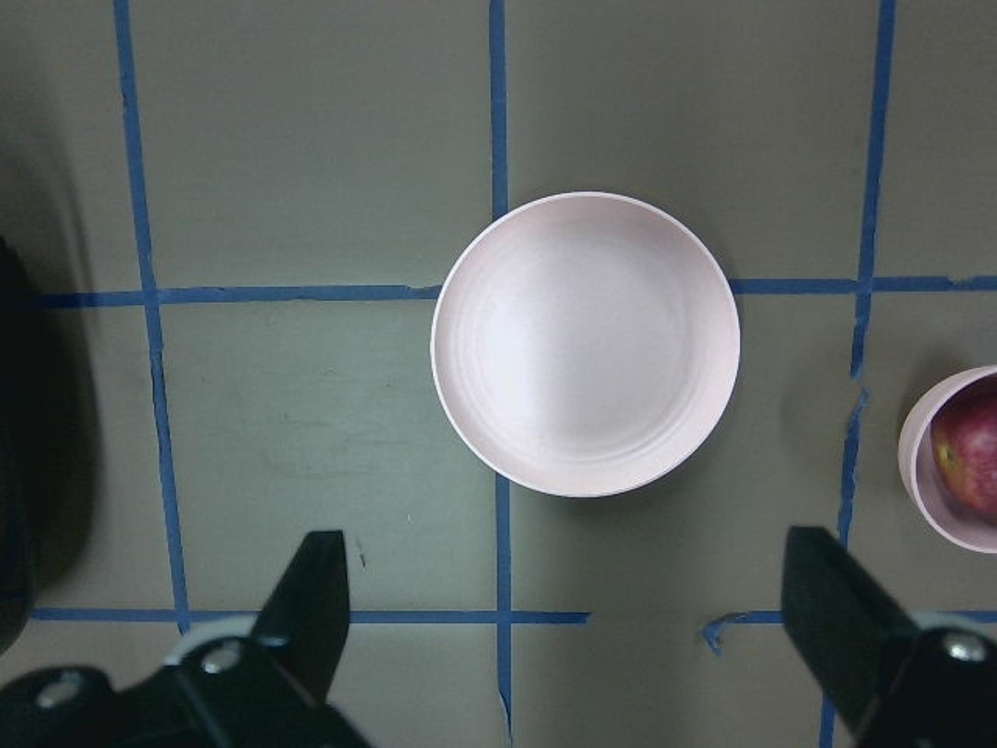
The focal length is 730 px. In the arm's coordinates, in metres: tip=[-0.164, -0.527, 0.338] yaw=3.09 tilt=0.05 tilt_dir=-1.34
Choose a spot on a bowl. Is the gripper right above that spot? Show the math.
Bowl: pixel (586, 342)
Going straight down, the gripper lands at: (547, 350)
Offset right in the picture ≈ 0.027 m
Offset up in the picture ≈ 0.005 m
Picture right, in the arm's axes = (cos(yaw), sin(yaw)) = (cos(3.09), sin(3.09)) = (-0.999, 0.052)
Picture up, in the arm's axes = (-sin(yaw), cos(yaw)) = (-0.052, -0.999)
Move = offset right * picture right + offset up * picture up = 0.027 * (-0.999, 0.052) + 0.005 * (-0.052, -0.999) = (-0.027, -0.004) m
Target = tip + move = (-0.164, -0.527) + (-0.027, -0.004) = (-0.191, -0.531) m
Length of the move = sqrt((-0.027)^2 + (-0.004)^2) = 0.027 m
Lined up (within 0.02 m)? 0.027 >= 0.02, so no
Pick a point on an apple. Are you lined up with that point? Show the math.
Apple: pixel (963, 427)
Going straight down, the gripper lands at: (547, 350)
Offset right in the picture ≈ 0.257 m
Offset up in the picture ≈ -0.046 m
Picture right, in the arm's axes = (cos(yaw), sin(yaw)) = (cos(3.09), sin(3.09)) = (-0.999, 0.052)
Picture up, in the arm's axes = (-sin(yaw), cos(yaw)) = (-0.052, -0.999)
Move = offset right * picture right + offset up * picture up = 0.257 * (-0.999, 0.052) + (-0.046) * (-0.052, -0.999) = (-0.254, 0.059) m
Target = tip + move = (-0.164, -0.527) + (-0.254, 0.059) = (-0.418, -0.468) m
Length of the move = sqrt((-0.254)^2 + 0.059^2) = 0.261 m
Lined up (within 0.02 m)? 0.261 >= 0.02, so no
